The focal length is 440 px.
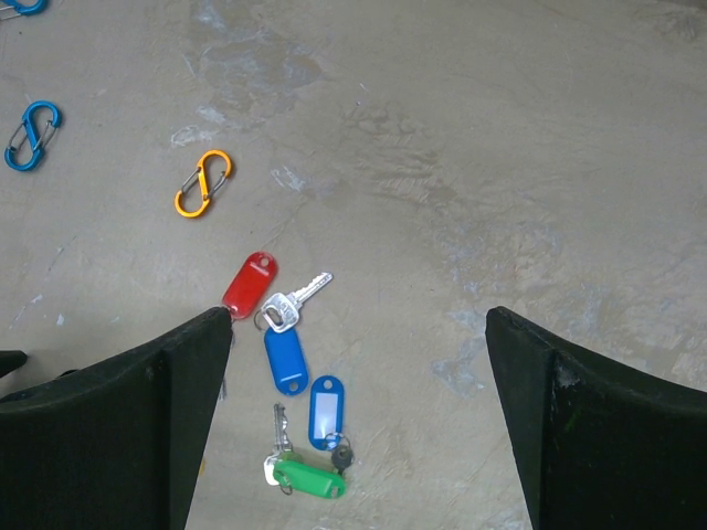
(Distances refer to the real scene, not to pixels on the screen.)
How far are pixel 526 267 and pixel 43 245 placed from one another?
33.2cm

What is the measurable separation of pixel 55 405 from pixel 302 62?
29.2 centimetres

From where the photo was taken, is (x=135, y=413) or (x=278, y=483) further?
(x=278, y=483)

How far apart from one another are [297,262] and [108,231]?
13.2 centimetres

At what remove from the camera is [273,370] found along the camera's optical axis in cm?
28.6

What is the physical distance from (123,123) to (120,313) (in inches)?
5.22

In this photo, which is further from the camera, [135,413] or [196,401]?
[196,401]

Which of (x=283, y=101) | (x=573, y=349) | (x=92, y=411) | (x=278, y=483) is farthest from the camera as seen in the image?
(x=283, y=101)

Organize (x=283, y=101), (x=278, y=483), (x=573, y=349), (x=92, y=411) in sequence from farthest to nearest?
1. (x=283, y=101)
2. (x=278, y=483)
3. (x=573, y=349)
4. (x=92, y=411)

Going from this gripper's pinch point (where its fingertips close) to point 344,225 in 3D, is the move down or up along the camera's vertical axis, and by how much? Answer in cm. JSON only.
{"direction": "up", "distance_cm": 4.7}

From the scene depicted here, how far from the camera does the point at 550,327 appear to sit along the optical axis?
29.5cm

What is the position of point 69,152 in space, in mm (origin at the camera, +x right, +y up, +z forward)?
(-204, 82, 299)

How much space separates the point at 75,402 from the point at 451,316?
0.249 meters

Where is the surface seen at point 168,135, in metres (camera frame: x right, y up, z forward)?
(-0.134, 0.095, 0.301)

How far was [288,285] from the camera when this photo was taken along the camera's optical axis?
295mm

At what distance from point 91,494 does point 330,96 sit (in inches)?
11.11

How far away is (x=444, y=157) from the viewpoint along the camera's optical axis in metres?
0.302

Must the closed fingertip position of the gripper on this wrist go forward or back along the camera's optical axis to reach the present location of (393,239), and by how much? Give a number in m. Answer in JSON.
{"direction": "forward", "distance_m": 0.148}

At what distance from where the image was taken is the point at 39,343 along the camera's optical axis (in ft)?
0.951

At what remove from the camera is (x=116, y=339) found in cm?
29.1

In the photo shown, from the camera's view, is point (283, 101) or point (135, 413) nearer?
point (135, 413)

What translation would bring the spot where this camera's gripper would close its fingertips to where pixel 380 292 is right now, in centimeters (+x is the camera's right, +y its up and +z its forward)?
(1.5, 0.1, 14.6)

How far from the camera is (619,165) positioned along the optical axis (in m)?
0.304

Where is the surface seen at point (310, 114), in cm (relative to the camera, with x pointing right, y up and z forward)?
(-3.5, 11.0, 30.3)

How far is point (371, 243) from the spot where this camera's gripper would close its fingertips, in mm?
152

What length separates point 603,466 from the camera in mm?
78

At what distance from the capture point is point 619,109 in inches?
12.07
